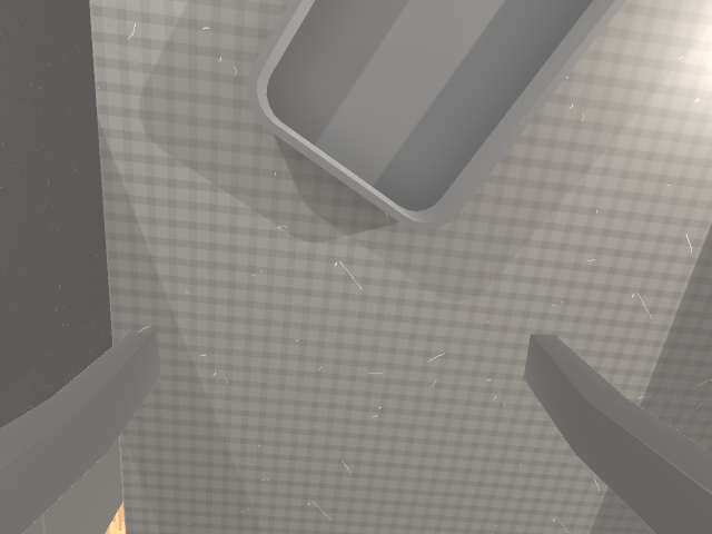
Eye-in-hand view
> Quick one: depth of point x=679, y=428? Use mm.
492 millimeters.
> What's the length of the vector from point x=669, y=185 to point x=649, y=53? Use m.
0.117 meters.
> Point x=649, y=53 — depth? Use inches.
14.3 inches.
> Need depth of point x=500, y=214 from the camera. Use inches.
15.9 inches.
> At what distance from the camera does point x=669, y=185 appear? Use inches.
15.7 inches.
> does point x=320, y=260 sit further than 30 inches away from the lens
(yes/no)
No.
